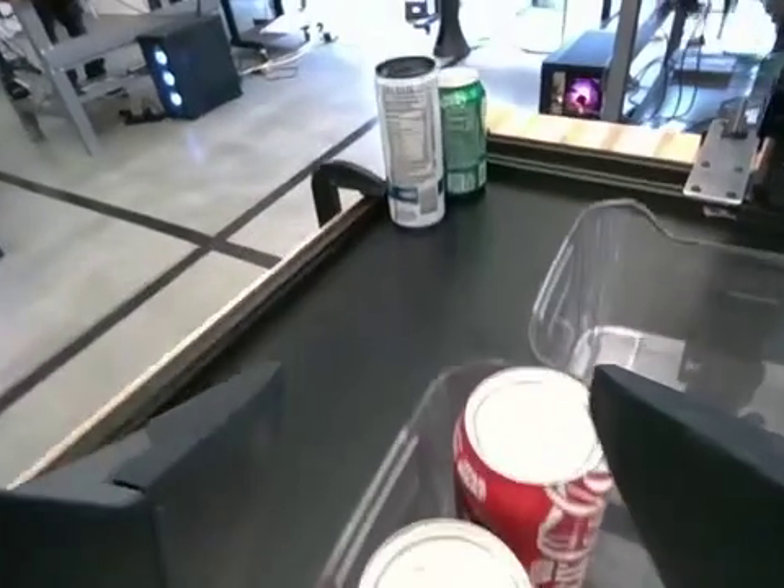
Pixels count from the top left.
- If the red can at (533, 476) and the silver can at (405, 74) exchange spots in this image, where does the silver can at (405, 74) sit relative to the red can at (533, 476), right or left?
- Right
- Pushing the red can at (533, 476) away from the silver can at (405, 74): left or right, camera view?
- Right
